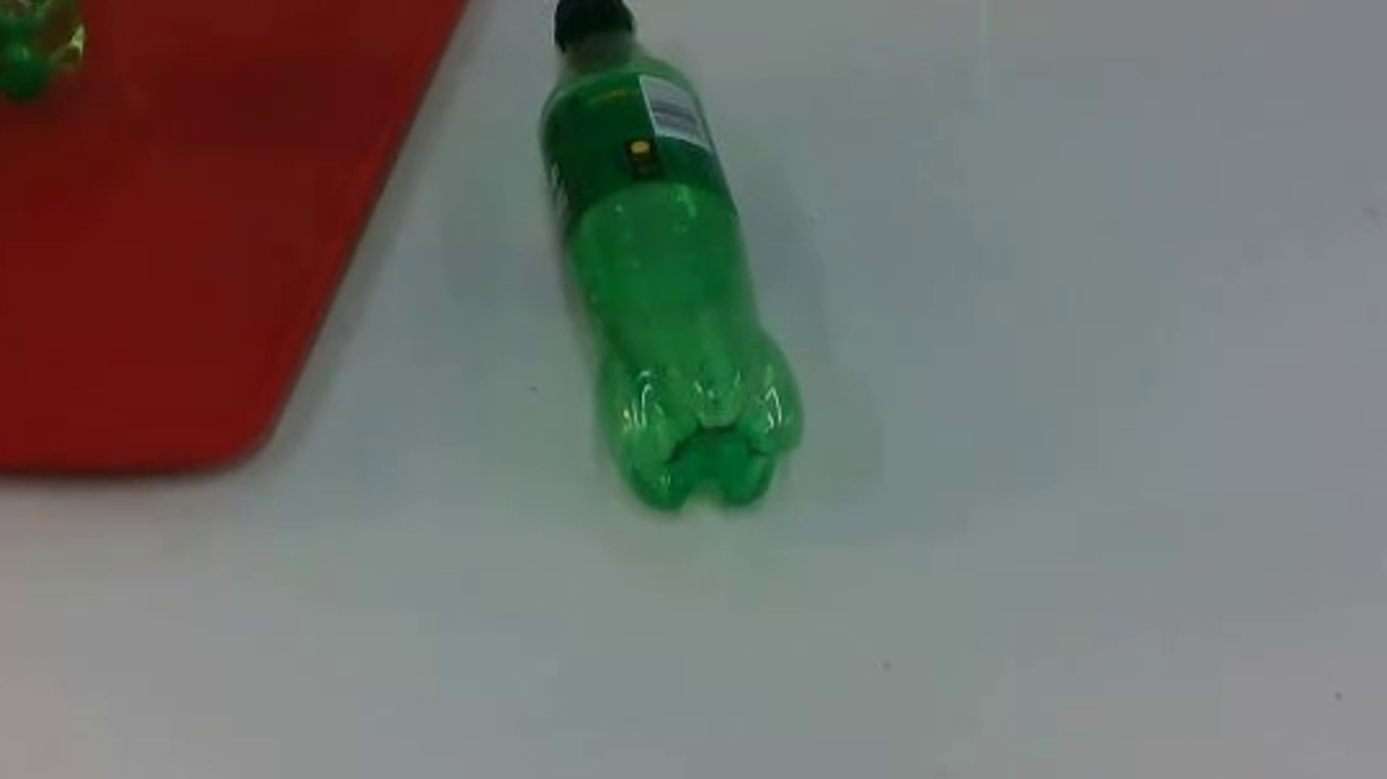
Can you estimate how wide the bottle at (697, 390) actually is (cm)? 5.7 centimetres
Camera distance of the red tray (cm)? 56.7 centimetres
